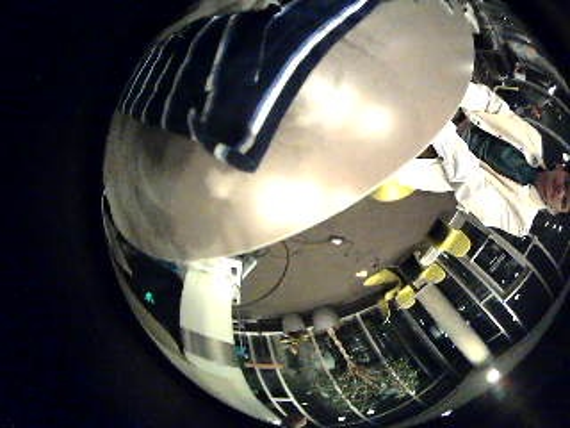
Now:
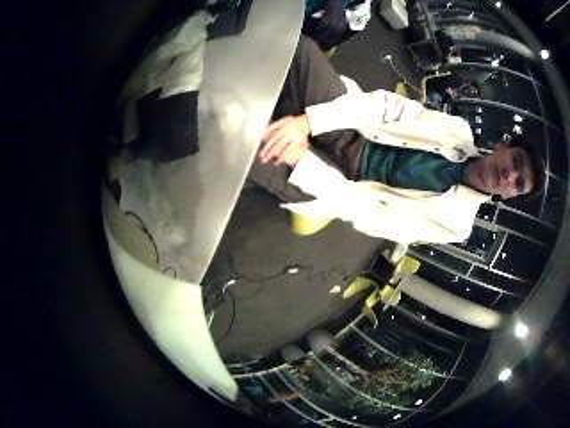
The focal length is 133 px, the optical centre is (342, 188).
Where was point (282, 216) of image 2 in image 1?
hidden
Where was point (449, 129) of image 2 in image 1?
[530, 137]
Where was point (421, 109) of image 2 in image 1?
[511, 112]
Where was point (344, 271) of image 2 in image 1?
[377, 259]
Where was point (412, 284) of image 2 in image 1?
[429, 293]
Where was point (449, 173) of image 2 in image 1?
[527, 173]
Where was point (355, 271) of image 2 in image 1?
[386, 262]
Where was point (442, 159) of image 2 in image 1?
[523, 159]
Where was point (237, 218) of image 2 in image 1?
hidden
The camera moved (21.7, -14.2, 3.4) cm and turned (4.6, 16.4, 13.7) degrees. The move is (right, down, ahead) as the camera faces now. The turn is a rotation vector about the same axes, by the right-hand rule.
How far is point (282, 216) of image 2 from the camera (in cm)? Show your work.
Match in image 1: hidden, so can't triangulate
Depth by eye ≈ 96.6 cm
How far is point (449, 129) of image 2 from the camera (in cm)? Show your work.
Match in image 1: (530, 137)
Lens distortion: too large to triangulate
Depth by eye ≈ 32.6 cm
